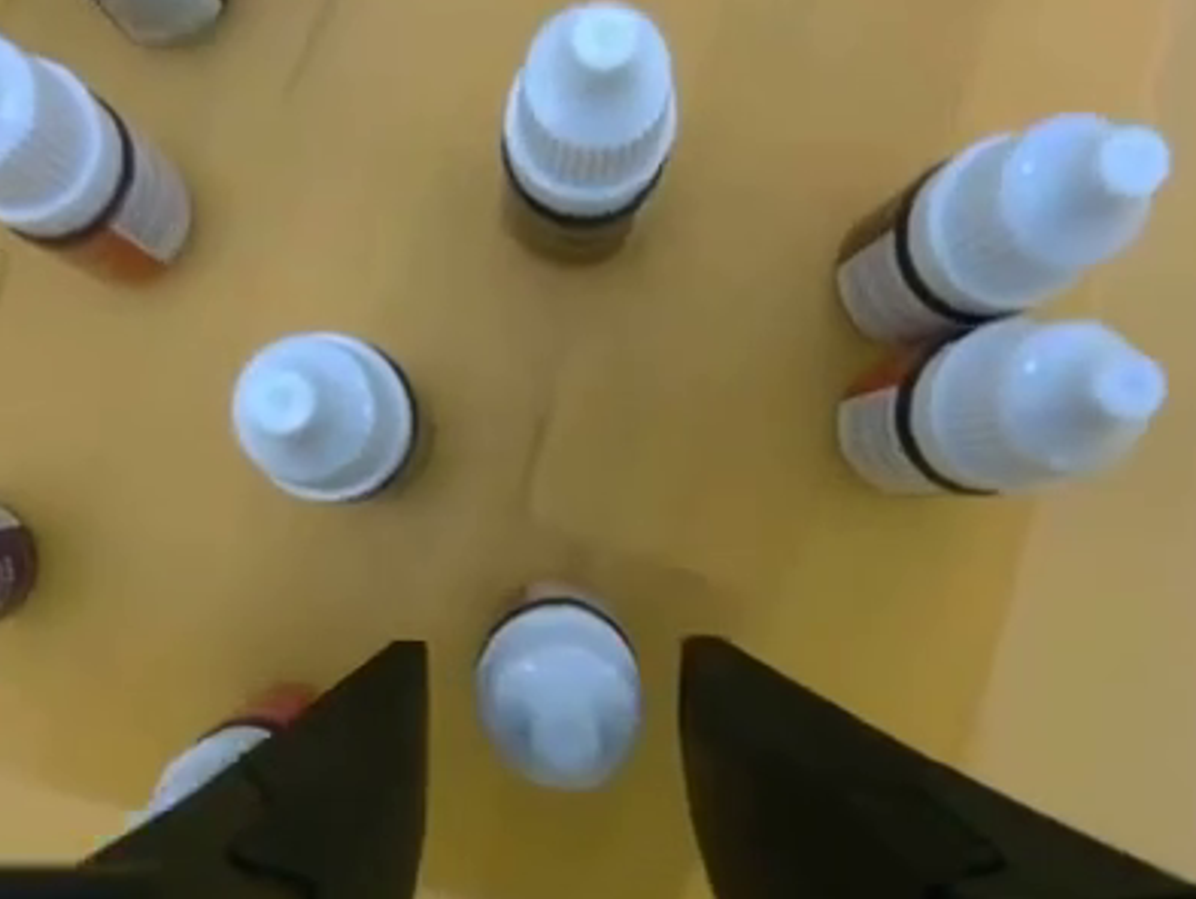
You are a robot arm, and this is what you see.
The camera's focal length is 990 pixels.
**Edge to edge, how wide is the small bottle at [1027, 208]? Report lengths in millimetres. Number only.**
17

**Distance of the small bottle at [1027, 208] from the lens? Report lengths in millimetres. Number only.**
91

